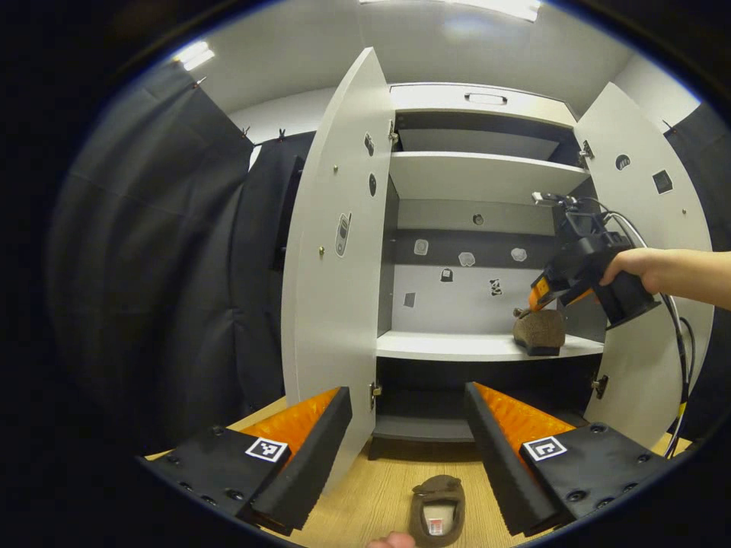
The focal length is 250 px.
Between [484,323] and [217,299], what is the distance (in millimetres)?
994

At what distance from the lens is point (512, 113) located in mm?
396

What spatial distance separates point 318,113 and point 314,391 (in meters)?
1.528

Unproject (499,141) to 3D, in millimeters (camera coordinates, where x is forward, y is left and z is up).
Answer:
(526, -365, 444)

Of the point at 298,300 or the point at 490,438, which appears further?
the point at 298,300

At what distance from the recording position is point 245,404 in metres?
0.896

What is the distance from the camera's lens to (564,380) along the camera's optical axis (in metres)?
0.410

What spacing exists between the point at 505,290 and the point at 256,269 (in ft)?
3.225

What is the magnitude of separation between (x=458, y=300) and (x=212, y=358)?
970 mm

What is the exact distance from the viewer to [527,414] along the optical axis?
8.3 cm

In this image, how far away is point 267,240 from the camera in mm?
1024

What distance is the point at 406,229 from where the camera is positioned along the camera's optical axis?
72.6 cm

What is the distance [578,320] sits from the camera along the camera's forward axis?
41.4 centimetres

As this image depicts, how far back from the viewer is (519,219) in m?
0.629

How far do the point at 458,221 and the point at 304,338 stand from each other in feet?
2.092

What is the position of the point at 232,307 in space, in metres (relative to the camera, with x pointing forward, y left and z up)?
(0.941, 0.585, -0.161)

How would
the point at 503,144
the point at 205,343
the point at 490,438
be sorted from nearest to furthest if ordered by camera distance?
the point at 490,438
the point at 503,144
the point at 205,343

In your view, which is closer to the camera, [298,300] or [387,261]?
[298,300]

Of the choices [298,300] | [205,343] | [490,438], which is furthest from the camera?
[205,343]

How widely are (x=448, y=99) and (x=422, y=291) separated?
2.070ft

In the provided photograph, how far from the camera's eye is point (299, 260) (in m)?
0.193

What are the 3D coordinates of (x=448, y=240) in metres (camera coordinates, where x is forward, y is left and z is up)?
(0.686, -0.245, 0.113)

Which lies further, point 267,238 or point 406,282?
point 267,238
